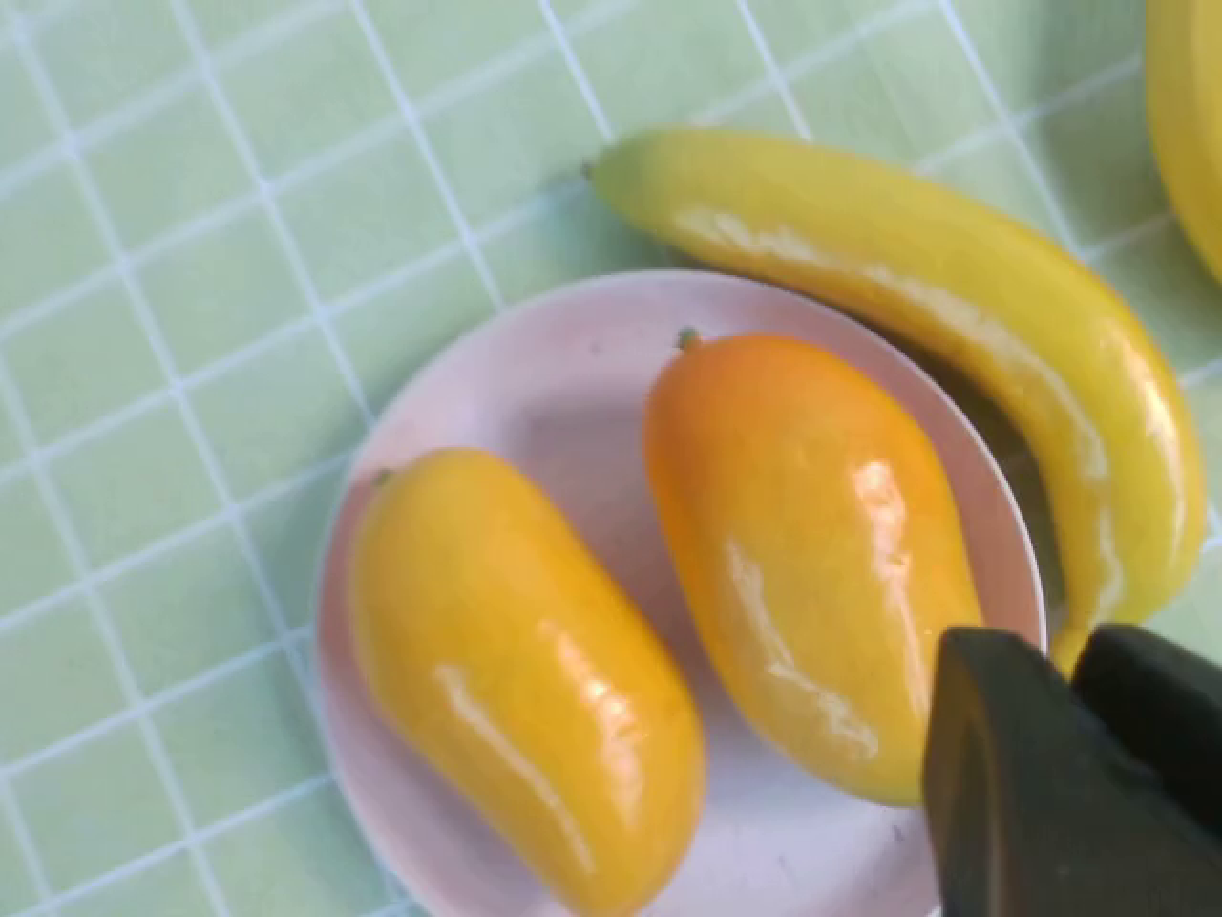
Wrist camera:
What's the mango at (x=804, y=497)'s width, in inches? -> Roughly 2.5 in.
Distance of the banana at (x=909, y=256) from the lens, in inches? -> Roughly 10.5 in.
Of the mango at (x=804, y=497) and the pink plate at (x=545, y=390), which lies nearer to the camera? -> The mango.
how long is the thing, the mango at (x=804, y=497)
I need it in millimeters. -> Roughly 108 mm.
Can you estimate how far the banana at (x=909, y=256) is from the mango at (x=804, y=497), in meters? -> Roughly 0.065 m.
